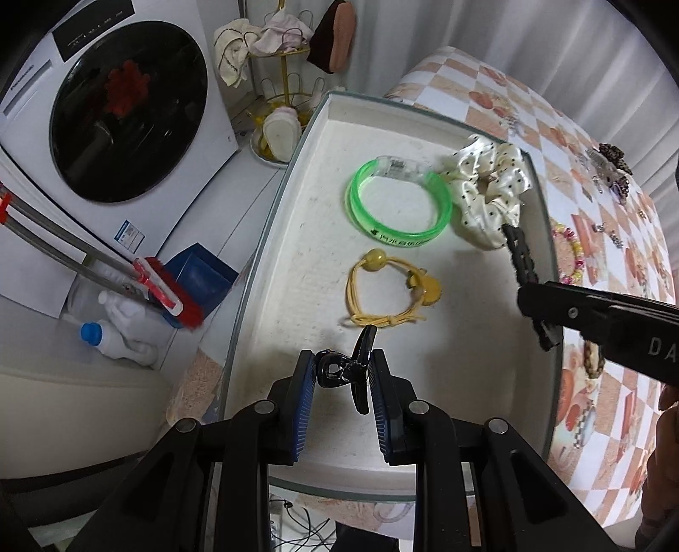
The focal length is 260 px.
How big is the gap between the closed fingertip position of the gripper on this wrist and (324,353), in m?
0.01

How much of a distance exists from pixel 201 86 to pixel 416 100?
679 mm

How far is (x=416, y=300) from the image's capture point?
0.17 meters

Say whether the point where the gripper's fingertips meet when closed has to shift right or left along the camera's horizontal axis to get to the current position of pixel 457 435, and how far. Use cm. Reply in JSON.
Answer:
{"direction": "right", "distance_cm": 3.7}

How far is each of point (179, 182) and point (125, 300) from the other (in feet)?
1.36

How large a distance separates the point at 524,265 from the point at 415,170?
0.369 ft

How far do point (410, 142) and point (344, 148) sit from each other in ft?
0.21

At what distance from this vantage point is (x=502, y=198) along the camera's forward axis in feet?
0.57

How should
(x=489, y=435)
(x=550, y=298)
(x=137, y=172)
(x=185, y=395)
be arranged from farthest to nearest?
(x=137, y=172) → (x=185, y=395) → (x=550, y=298) → (x=489, y=435)

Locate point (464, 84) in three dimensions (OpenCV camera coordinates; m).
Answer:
(0.194, -0.327, 0.286)

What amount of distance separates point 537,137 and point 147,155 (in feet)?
2.85

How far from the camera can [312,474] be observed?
123 mm

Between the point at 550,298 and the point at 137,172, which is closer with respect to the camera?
the point at 550,298

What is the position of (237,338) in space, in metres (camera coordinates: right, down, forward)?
(-0.054, 0.025, 0.127)

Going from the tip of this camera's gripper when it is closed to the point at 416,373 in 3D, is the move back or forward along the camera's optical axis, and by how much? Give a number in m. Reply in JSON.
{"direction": "forward", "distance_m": 0.025}

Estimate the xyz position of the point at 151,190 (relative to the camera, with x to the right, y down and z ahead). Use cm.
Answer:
(-56.1, -29.3, 57.7)

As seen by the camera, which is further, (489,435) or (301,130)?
(301,130)

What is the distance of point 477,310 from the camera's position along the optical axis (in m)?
0.17

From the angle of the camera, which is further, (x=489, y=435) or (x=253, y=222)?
(x=253, y=222)

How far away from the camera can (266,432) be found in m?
0.07

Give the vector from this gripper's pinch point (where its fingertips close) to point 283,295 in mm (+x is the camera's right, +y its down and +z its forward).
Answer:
(-38, -31, 36)

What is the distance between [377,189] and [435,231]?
0.187ft

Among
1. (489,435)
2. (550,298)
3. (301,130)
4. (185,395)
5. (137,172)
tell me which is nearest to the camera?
(489,435)

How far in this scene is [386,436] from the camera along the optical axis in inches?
2.82

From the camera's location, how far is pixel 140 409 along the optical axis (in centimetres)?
50.4

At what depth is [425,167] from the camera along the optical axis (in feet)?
0.61

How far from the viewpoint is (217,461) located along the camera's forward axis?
0.209 ft
